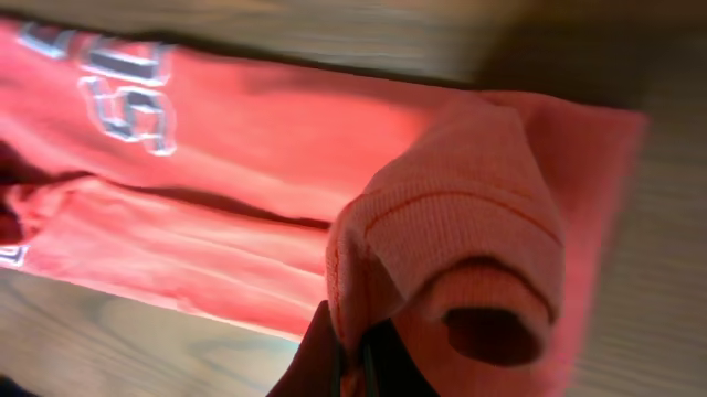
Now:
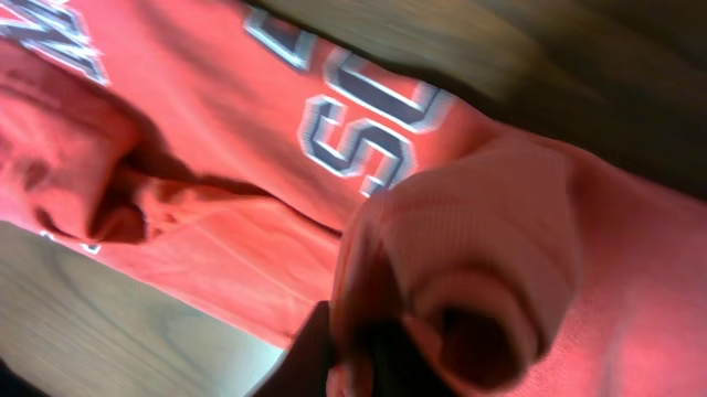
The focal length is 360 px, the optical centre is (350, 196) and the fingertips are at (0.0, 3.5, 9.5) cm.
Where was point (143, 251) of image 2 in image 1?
[46, 252]
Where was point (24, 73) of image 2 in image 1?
out of view
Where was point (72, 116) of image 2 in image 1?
out of view
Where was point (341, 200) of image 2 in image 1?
[138, 164]
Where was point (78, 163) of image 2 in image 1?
out of view
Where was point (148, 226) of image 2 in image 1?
[23, 226]
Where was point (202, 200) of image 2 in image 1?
[47, 192]
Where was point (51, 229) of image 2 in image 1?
out of view
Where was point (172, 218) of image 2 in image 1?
[36, 214]
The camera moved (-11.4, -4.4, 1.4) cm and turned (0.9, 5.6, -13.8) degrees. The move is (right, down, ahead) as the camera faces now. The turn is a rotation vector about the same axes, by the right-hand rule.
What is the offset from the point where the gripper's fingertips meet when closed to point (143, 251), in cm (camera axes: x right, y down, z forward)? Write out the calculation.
Same point in image 1: (46, 252)
Lens distortion: small
Corrected for the turn = (46, 252) rotated by (-0.9, -5.6, 13.8) degrees = (-26, 177)
Disparity in x = -26 - 143 = -169 px
Pixels from centre = -26 - 350 = -376 px
Depth = (focal length * move right - pixels from centre * move ahead) / disparity = (360 * (-11.4) - (-376) * 1.4) / (-169) = (-4104 - (-526.4)) / (-169) = -3577.6 / (-169) = 21.2 cm
Right of the camera ~ -12.4 cm
Down from the camera ~ 3.3 cm
From the fingertips = (right, down, depth) - fingertips = (-12.4, 3.3, 21.2) - (0.0, 3.5, 9.5) = (-12.4, -0.2, 11.7) cm
Would closing now pinch that exact spot? no
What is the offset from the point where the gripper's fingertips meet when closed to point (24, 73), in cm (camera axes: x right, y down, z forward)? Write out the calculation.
Same point in image 1: out of view, so can't triangulate
Depth by eye ~ 17.1 cm
Right of the camera ~ -15.7 cm
Down from the camera ~ -6.0 cm
From the fingertips = (right, down, depth) - fingertips = (-15.7, -6.0, 17.1) - (0.0, 3.5, 9.5) = (-15.7, -9.5, 7.6) cm
Would closing now pinch that exact spot? no
